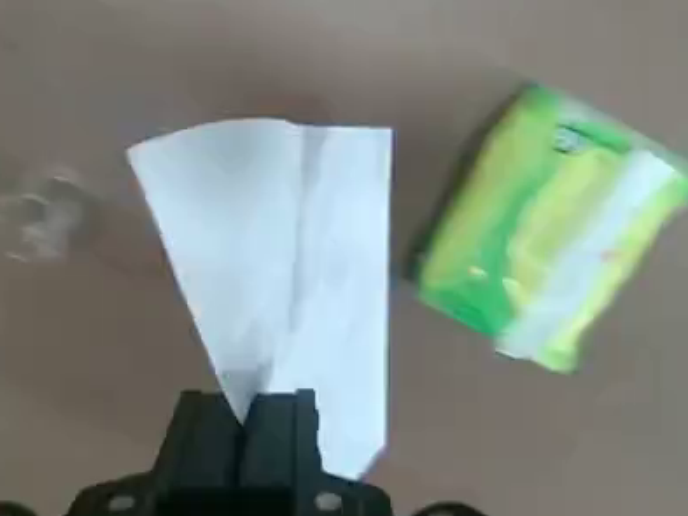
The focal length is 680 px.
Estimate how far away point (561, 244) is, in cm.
33.6
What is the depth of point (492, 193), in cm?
35.5
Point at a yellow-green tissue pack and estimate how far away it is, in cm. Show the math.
Pixel: (568, 196)
Edge pixels: (482, 331), (621, 125)
Size in the image = sqrt((621 - 482)**2 + (331 - 125)**2) = 249 px
Actual size ~ 12.6 cm
Depth = focal length * actual size / size in the image = 680 * 12.6 / 249 = 34.4 cm
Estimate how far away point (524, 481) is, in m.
0.458
